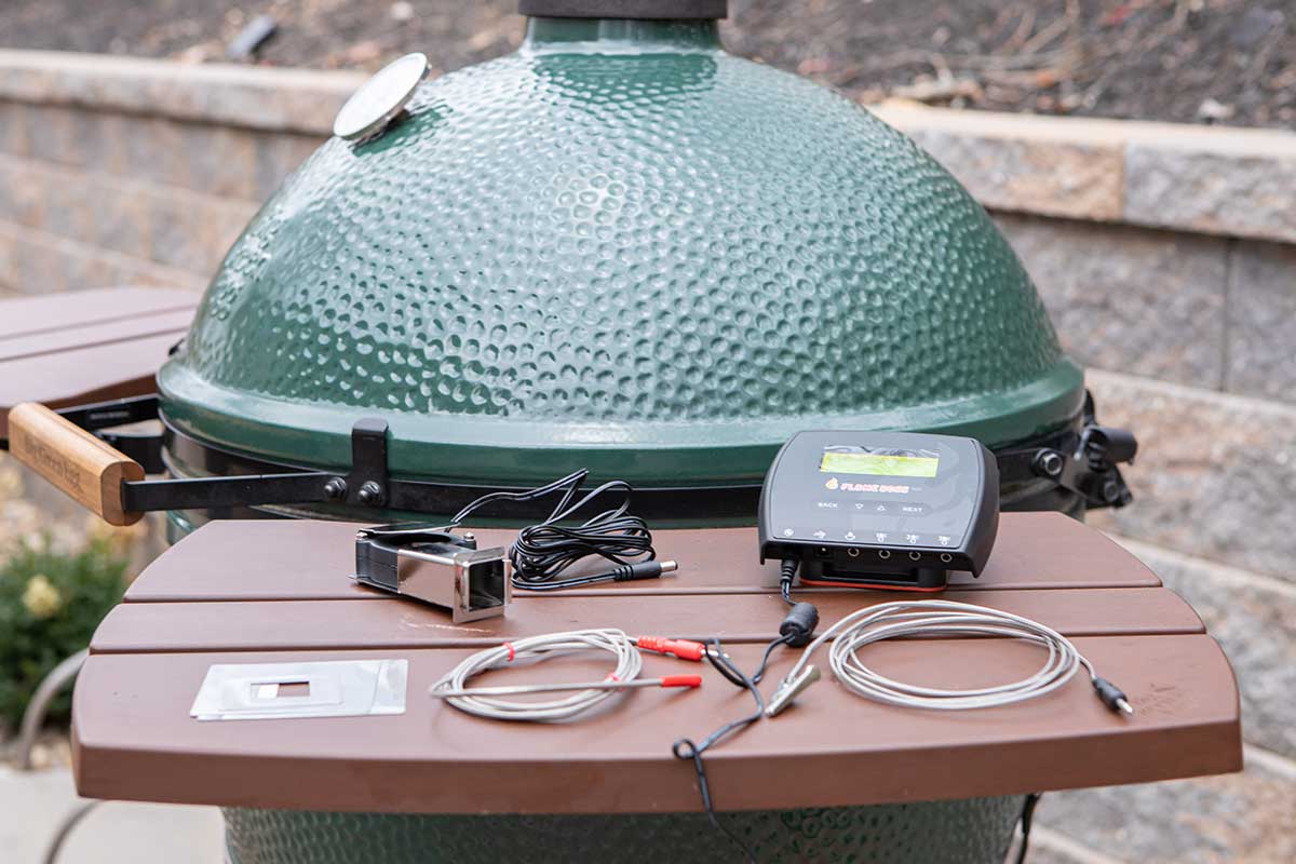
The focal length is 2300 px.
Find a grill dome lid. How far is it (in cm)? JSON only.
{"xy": [613, 277], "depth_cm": 143.0}
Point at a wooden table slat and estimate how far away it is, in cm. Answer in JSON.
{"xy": [636, 761], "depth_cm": 110.8}
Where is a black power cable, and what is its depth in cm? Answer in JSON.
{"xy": [576, 539], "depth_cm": 131.8}
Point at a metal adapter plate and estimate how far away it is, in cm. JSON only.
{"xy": [306, 690], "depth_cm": 116.8}
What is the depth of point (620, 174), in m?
1.47
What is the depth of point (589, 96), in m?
1.55
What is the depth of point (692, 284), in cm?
143.2
